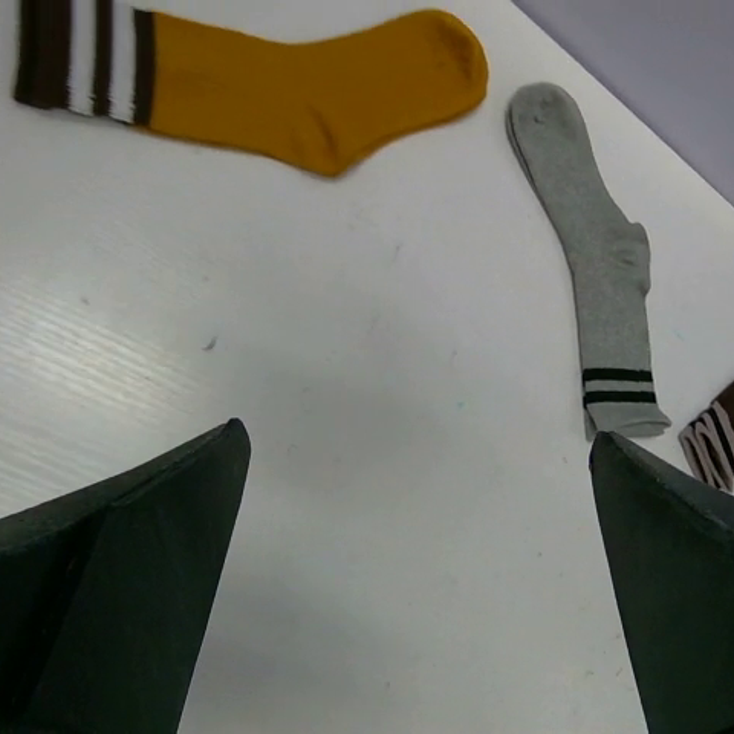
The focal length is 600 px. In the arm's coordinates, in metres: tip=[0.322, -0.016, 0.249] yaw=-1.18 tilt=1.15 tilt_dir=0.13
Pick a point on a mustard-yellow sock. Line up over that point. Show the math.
Mustard-yellow sock: pixel (309, 100)
Where the gripper would land: (228, 466)
Offset right in the picture: about 0.029 m
Offset up in the picture: about 0.244 m
Picture right, in the arm's axes = (cos(yaw), sin(yaw)) = (cos(-1.18), sin(-1.18)) = (0.381, -0.925)
Picture up, in the arm's axes = (-sin(yaw), cos(yaw)) = (0.925, 0.381)
Move = offset right * picture right + offset up * picture up = 0.029 * (0.381, -0.925) + 0.244 * (0.925, 0.381) = (0.237, 0.066) m
Goal = tip + move = (0.322, -0.016) + (0.237, 0.066) = (0.559, 0.050) m
Distance to move = sqrt(0.237^2 + 0.066^2) = 0.246 m
Lined up before the move (within 0.02 m)? 0.246 >= 0.02, so no
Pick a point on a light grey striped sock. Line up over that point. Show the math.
Light grey striped sock: pixel (598, 260)
Where the gripper would land: (228, 466)
Offset right in the picture: about 0.285 m
Offset up in the picture: about 0.182 m
Picture right, in the arm's axes = (cos(yaw), sin(yaw)) = (cos(-1.18), sin(-1.18)) = (0.381, -0.925)
Picture up, in the arm's axes = (-sin(yaw), cos(yaw)) = (0.925, 0.381)
Move = offset right * picture right + offset up * picture up = 0.285 * (0.381, -0.925) + 0.182 * (0.925, 0.381) = (0.277, -0.194) m
Goal = tip + move = (0.322, -0.016) + (0.277, -0.194) = (0.599, -0.210) m
Distance to move = sqrt(0.277^2 + (-0.194)^2) = 0.338 m
Lined up before the move (within 0.02 m)? 0.338 >= 0.02, so no
